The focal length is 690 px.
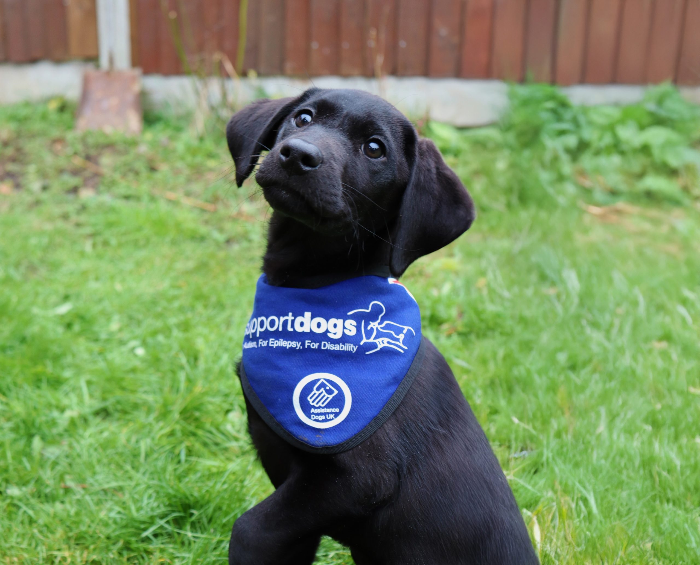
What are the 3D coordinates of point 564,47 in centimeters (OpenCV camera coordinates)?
(198, -216, 639)

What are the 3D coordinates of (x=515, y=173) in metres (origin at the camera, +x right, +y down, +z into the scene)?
(1.27, -0.84, 5.34)

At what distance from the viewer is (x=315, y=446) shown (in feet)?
5.55

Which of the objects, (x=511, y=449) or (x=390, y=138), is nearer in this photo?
(x=390, y=138)

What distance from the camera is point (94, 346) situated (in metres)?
3.31

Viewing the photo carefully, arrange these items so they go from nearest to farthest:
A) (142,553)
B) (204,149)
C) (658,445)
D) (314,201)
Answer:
(314,201) → (142,553) → (658,445) → (204,149)

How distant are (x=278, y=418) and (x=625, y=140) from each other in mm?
5188

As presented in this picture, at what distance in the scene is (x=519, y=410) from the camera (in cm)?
288

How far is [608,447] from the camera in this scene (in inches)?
104

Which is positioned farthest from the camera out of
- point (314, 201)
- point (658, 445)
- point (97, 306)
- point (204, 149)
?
point (204, 149)

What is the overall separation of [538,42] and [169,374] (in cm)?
490

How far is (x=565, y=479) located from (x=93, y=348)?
7.17 feet

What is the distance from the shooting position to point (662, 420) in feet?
9.33

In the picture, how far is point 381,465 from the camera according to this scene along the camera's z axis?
1.71 metres

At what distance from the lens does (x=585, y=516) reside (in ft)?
7.55

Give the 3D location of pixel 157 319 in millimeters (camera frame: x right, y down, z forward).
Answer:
(-996, 190, 3582)

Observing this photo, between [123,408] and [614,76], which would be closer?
[123,408]

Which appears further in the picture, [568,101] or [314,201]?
[568,101]

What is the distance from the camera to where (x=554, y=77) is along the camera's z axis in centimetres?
644

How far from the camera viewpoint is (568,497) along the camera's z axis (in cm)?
238

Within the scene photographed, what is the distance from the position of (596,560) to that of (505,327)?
5.12ft

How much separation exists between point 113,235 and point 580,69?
451 cm

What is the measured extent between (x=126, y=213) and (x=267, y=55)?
244 cm
